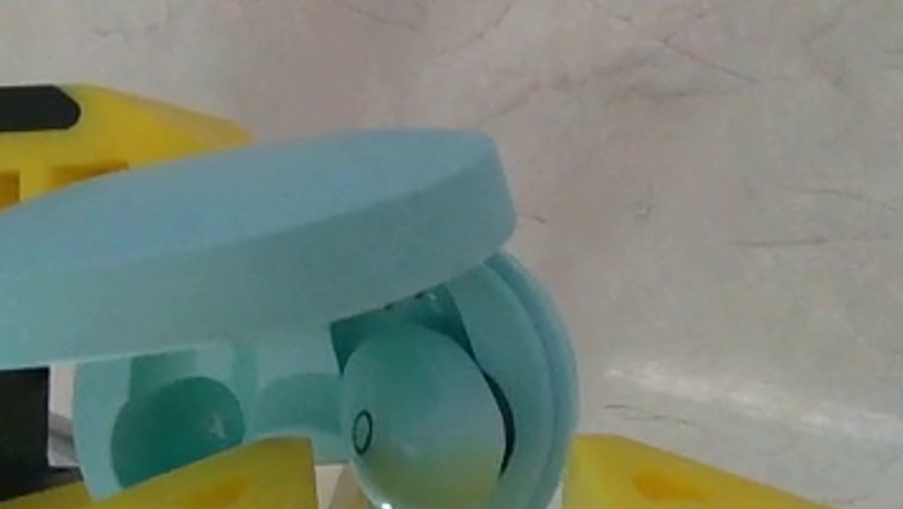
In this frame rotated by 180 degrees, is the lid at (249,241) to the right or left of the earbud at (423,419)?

right

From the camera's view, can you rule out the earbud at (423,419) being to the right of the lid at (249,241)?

no

